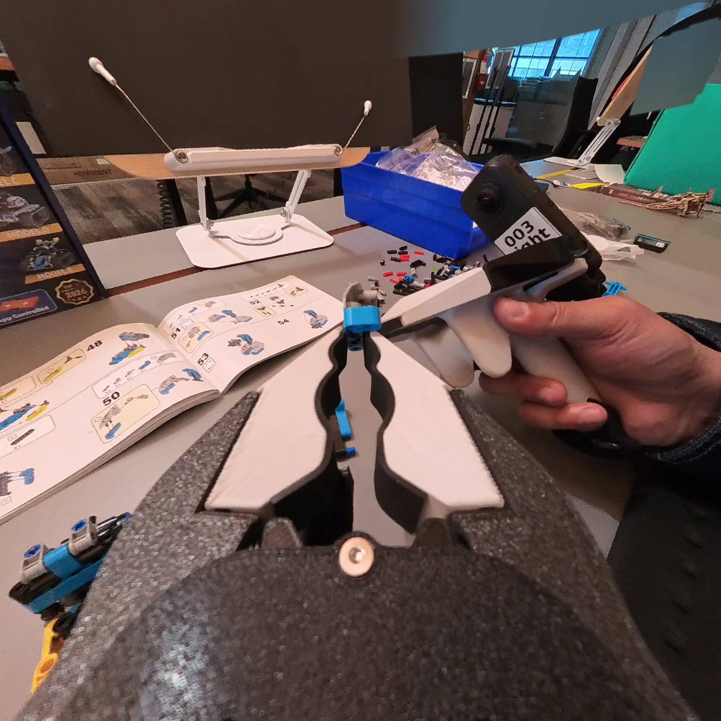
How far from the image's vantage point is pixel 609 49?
498.9 cm

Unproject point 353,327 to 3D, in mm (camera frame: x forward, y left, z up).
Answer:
(124, 3, 14)

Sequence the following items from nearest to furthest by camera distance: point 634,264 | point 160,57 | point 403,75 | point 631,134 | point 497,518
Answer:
point 497,518
point 160,57
point 403,75
point 634,264
point 631,134

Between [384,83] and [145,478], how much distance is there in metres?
0.545

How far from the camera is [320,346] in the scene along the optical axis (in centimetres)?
11.7

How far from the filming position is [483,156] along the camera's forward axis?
54.18 inches

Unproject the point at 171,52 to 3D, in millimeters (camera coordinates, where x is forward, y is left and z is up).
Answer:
(301, 189, 307)

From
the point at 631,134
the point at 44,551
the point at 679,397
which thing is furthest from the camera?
the point at 631,134

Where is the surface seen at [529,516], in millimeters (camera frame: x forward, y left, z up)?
(62, -34, -32)

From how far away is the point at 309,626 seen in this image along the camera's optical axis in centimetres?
4.4

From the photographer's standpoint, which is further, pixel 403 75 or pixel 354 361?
pixel 403 75

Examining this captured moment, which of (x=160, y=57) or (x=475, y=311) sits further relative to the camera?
(x=160, y=57)

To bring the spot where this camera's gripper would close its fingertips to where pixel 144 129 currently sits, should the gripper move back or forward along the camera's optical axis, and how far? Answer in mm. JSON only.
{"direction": "forward", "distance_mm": 156}

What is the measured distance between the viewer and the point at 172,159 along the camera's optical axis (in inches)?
12.46

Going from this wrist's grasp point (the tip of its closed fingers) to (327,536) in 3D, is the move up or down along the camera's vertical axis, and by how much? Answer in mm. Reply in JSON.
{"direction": "down", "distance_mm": 124}

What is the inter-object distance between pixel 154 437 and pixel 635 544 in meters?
0.329

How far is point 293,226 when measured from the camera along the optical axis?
552 millimetres

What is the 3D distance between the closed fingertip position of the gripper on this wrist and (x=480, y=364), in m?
0.066

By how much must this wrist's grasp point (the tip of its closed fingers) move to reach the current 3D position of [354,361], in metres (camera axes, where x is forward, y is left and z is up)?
(0.154, 0.006, -0.015)

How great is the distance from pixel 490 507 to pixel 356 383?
0.222m

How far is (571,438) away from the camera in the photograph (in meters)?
0.240

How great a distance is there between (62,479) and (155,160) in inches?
12.45

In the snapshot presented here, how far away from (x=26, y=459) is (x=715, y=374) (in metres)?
0.430

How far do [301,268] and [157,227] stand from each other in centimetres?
235.1

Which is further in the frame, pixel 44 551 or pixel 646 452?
pixel 646 452

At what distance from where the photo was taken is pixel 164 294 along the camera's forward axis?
0.369m

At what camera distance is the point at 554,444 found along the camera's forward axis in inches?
9.80
